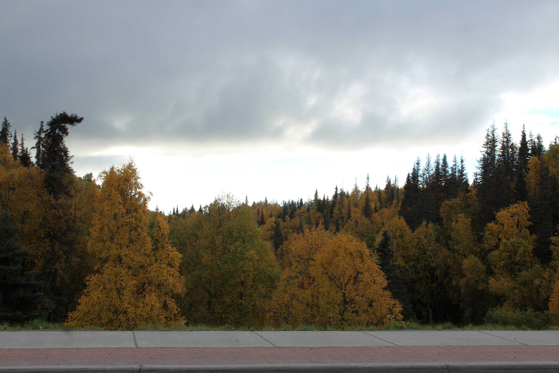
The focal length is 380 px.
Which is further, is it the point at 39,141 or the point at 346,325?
the point at 39,141

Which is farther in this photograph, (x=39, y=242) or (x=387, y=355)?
(x=39, y=242)

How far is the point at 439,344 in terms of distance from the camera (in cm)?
787

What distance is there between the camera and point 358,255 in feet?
106

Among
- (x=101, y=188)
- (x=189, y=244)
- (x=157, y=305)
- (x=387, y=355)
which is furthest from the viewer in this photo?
(x=189, y=244)

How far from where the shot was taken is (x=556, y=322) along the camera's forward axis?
13.8 metres

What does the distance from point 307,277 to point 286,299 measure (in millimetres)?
3267

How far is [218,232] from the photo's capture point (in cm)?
3542

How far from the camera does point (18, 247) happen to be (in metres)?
25.0

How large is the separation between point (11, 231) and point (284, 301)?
20632 millimetres

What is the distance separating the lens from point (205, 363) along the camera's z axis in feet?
19.1

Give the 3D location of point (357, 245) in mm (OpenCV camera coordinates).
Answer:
(6667, 5067, 32409)

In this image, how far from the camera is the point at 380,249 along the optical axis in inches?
1664

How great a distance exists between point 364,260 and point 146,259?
17.9 meters

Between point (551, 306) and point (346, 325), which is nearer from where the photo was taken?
point (346, 325)

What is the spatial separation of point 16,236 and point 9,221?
9.05 ft

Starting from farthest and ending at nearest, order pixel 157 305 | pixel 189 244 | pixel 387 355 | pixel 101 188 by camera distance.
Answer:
pixel 189 244
pixel 101 188
pixel 157 305
pixel 387 355

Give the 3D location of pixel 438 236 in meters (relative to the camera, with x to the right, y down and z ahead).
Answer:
(27.73, 8.78, 65.96)

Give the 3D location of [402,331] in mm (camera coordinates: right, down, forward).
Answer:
(3169, 3720, 9740)

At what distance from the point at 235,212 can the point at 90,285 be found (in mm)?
15520

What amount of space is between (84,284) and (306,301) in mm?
19923

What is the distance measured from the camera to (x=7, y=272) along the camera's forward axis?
77.6 feet

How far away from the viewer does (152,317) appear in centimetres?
2262
